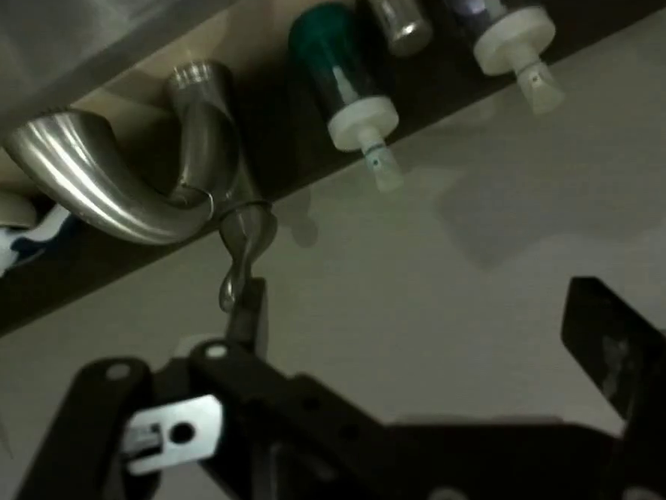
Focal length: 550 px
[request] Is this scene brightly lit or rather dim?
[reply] Rather dim
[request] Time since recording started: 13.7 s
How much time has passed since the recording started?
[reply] 13.7 seconds
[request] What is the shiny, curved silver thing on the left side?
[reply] A metal faucet
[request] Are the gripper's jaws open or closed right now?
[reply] Open
[request] Please estimate how far the spot near (248,234) lies from the wall near (470,256). (Unit: cm)
[reply] 20.4 centimetres.
[request] Depth to the wall near (470,256), please. (Unit: cm)
[reply] 50.6 centimetres.
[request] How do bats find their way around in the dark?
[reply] Many bats use echolocation, making high-pitched sounds and listening for the echoes.
[request] Compare the depth of the spot at (580,359) and the spot at (554,301); which is closer to the camera?
[reply] The spot at (580,359).
